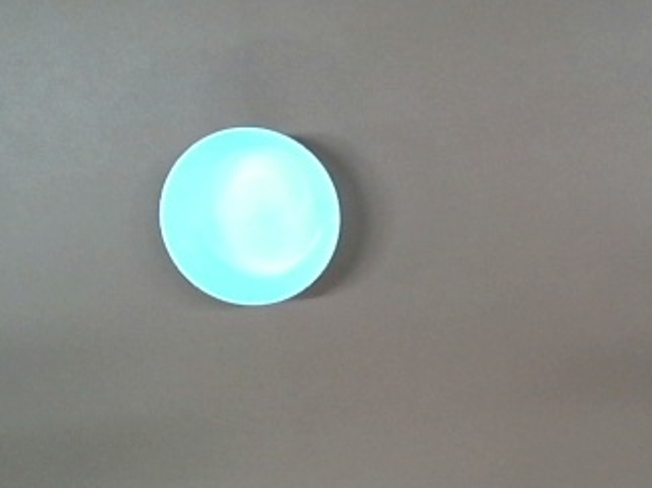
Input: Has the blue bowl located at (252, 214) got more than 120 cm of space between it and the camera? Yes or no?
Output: no
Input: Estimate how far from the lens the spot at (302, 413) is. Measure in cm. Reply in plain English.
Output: From the lens, the spot at (302, 413) is about 59 cm away.
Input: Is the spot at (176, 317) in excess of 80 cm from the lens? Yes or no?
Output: no
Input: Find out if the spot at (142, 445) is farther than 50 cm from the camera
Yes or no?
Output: yes
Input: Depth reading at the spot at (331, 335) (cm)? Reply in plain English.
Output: Measured from the camera, the spot at (331, 335) is 58 cm away.
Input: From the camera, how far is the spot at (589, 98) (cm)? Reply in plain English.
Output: The spot at (589, 98) lies at roughly 53 cm from the camera.
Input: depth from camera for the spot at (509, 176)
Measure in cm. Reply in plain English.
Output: The depth of the spot at (509, 176) is 54 cm.
